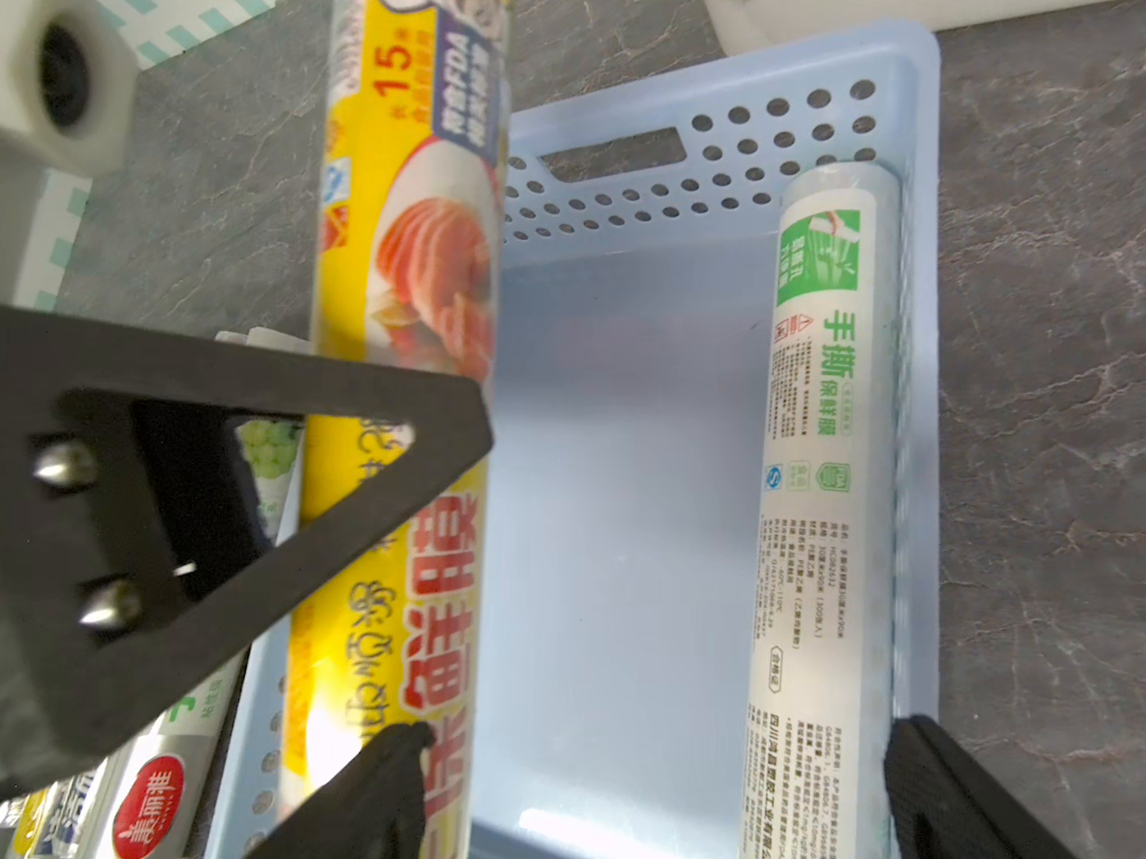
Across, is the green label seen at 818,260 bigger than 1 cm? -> Yes
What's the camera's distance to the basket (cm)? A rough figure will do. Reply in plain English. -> Roughly 30 cm.
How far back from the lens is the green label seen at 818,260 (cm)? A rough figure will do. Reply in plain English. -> The camera is 21 cm from the green label seen at 818,260.
